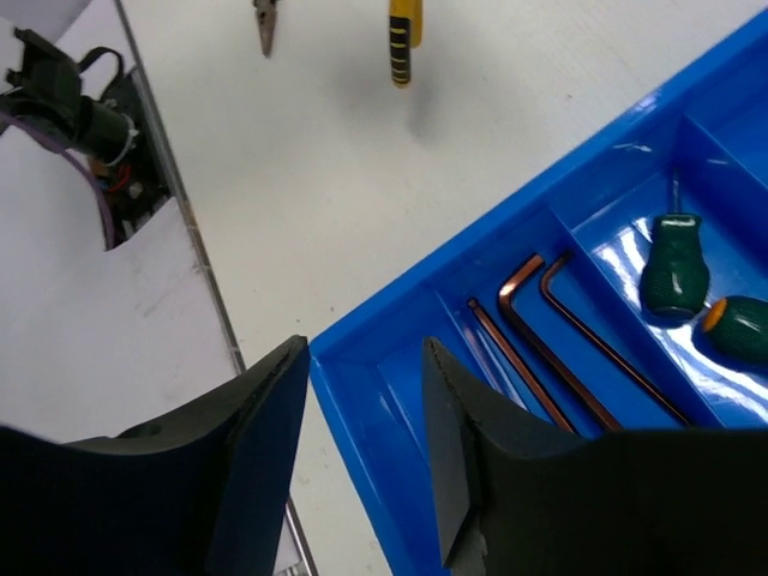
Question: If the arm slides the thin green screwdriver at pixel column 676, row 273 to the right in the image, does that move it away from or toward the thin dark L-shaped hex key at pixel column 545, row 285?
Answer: Away from.

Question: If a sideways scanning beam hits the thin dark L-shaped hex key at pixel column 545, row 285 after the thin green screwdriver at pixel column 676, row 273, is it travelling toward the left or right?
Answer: Left.

